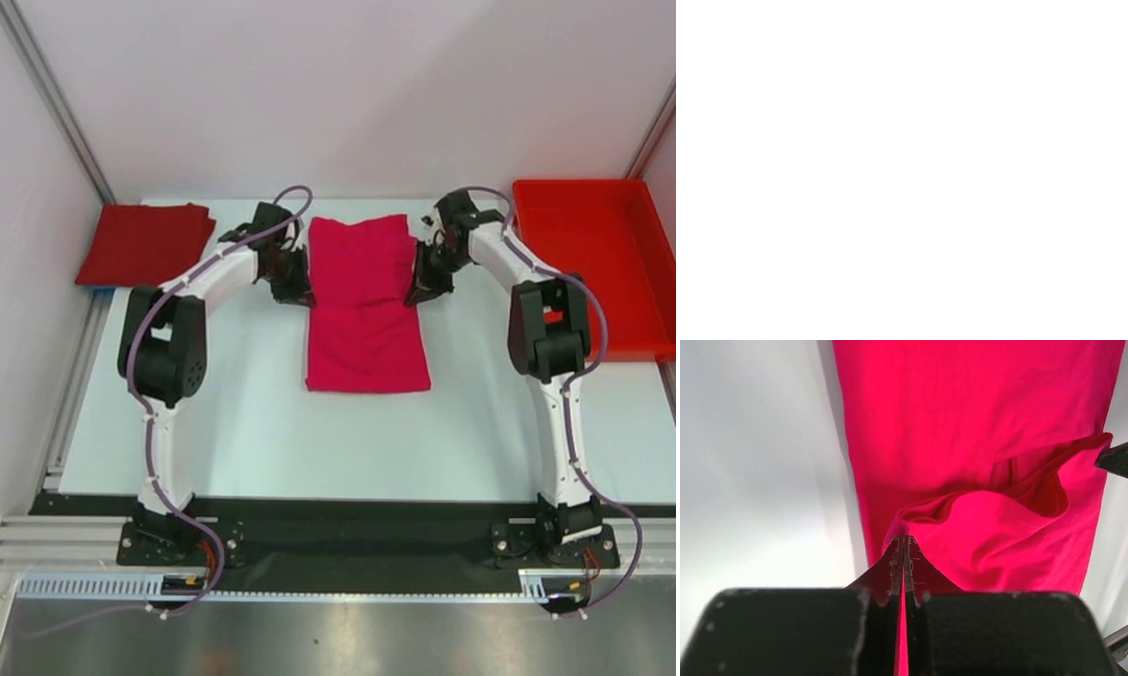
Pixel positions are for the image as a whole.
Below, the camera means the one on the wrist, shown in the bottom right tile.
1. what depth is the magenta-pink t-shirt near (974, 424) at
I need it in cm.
17.2 cm
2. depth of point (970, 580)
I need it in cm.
22.8 cm
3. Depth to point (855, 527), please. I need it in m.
0.176 m
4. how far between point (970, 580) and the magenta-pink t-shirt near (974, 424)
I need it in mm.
128 mm
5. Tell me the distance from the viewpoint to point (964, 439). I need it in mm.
173 mm
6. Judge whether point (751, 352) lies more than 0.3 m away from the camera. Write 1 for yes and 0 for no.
0
